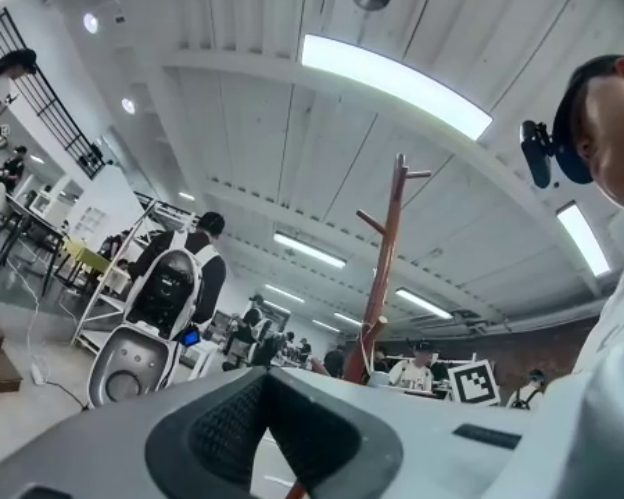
- how much behind the stand at <386, 272> is the point at <186, 112>
A) 1.51 meters
B) 1.03 meters
C) 3.24 meters
D) 2.21 meters
- A
- Under 1.1 meters from the camera, the point at <255, 146>?
A) No
B) Yes
- A
- For this photo, is the point at <237, 189> or the point at <257, 150> closer to the camera?
A) the point at <237, 189>
B) the point at <257, 150>
- B
- Give the depth of the point at <85, 143> relative to the camera.
A) 1.61 meters
B) 3.26 meters
- B
- I want the one farther from the camera, the point at <179, 81> or the point at <312, 222>.
A) the point at <312, 222>
B) the point at <179, 81>
- A
